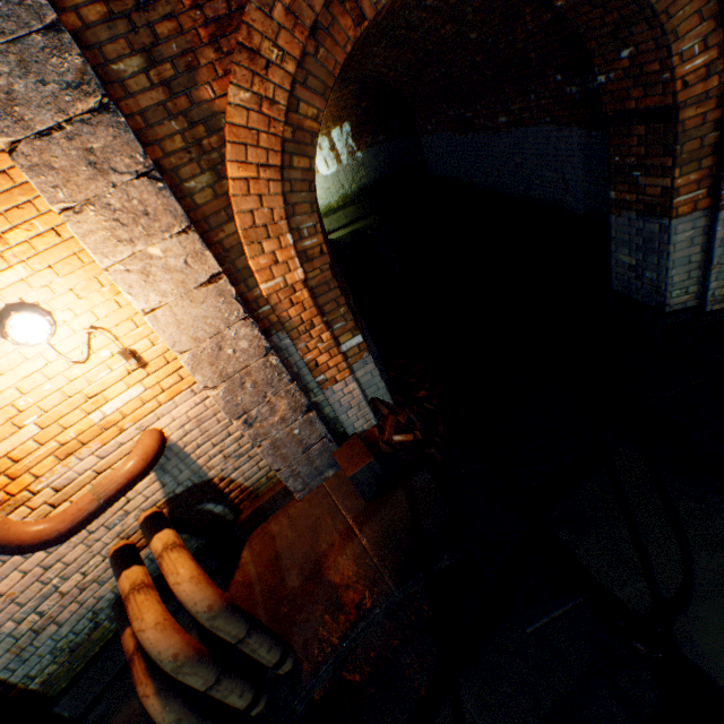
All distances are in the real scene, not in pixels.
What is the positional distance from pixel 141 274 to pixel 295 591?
308 cm

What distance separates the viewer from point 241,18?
2.43 meters

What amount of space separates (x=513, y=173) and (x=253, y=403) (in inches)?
288

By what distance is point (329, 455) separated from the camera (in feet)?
12.9

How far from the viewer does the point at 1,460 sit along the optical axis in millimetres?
2553

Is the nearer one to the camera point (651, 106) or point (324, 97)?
point (324, 97)

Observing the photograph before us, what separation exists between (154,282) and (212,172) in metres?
0.93

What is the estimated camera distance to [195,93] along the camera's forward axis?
2506 millimetres

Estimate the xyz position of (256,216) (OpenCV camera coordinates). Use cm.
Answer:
(-82, -113, 281)

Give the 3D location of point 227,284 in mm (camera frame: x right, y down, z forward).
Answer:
(-1062, -614, 2869)

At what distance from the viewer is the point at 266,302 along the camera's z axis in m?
3.24

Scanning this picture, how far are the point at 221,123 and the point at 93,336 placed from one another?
1.83 metres

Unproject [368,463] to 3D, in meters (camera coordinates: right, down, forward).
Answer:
(0.06, 1.02, 3.63)

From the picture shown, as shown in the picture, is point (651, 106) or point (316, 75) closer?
point (316, 75)

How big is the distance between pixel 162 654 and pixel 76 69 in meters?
3.62

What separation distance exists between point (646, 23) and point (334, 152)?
49.9 ft

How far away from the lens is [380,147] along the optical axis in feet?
53.3

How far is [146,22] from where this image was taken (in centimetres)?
229

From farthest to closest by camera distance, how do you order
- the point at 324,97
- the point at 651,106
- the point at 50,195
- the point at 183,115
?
the point at 651,106
the point at 324,97
the point at 183,115
the point at 50,195

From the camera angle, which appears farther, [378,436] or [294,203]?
[378,436]

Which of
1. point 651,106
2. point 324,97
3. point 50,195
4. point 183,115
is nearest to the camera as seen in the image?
point 50,195

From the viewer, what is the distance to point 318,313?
11.0ft

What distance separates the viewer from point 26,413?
2.59 metres
